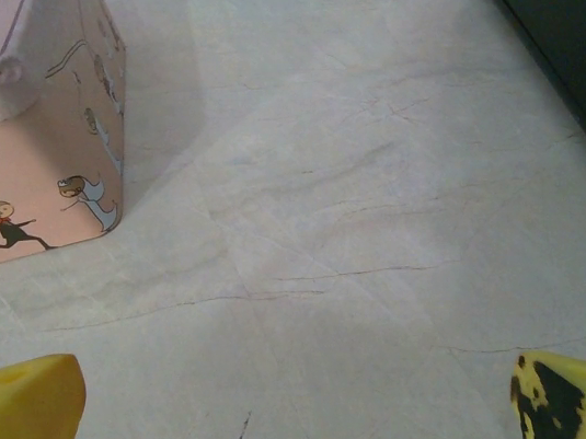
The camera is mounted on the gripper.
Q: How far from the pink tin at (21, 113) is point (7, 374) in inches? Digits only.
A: 3.8
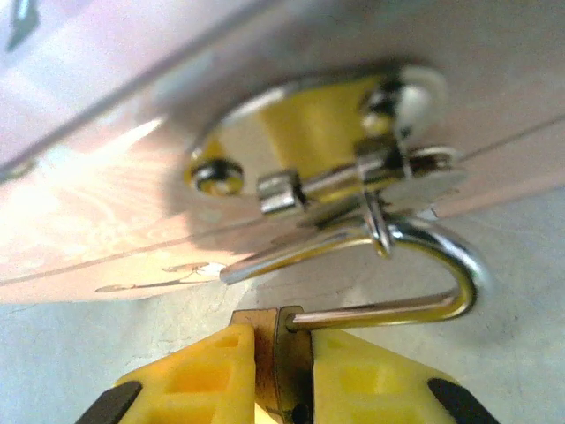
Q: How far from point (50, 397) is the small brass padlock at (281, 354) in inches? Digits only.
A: 5.4
